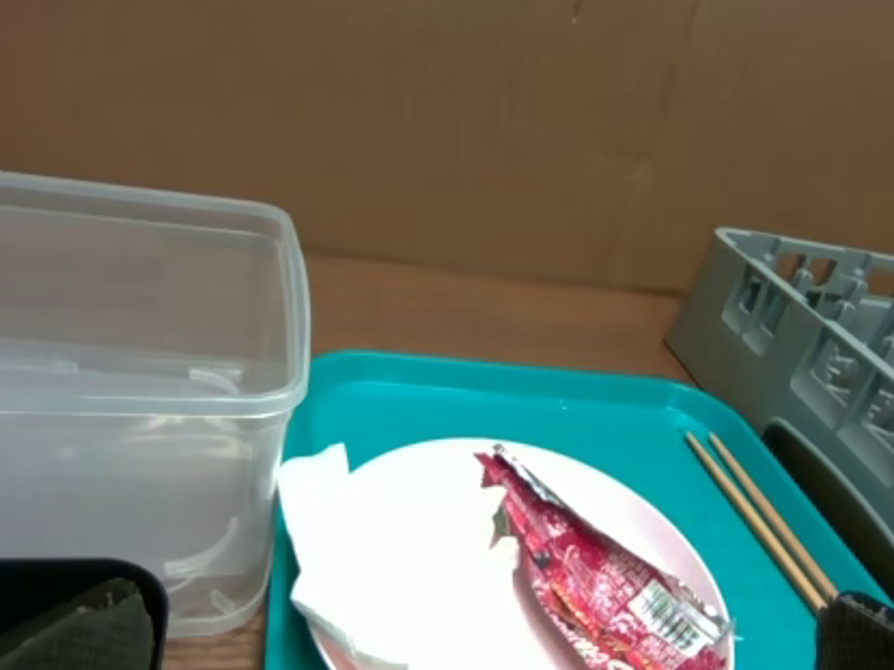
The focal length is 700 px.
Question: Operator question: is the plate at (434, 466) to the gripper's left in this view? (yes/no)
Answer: Yes.

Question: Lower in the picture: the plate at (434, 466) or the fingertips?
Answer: The fingertips.

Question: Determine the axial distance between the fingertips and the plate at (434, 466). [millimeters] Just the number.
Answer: 226

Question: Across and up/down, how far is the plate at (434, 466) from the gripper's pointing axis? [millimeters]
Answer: left 26, down 126

